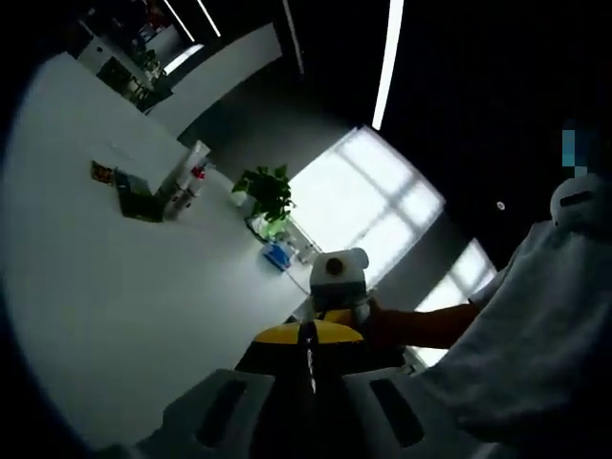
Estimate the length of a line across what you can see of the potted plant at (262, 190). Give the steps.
Actual size: about 36.3 cm
Edges: (256, 168), (272, 222)
Size in the image = sqrt((272 - 256)^2 + (222 - 168)^2) = 56 px
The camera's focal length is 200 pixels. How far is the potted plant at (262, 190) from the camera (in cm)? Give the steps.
Depth = focal length * actual size / size in the image = 200 * 36.3 / 56 = 129.6 cm
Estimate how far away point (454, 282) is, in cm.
220.9
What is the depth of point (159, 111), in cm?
174.4
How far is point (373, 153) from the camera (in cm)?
266.6
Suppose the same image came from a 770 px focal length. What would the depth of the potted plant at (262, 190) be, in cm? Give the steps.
Depth = focal length * actual size / size in the image = 770 * 36.3 / 56 = 499.1 cm
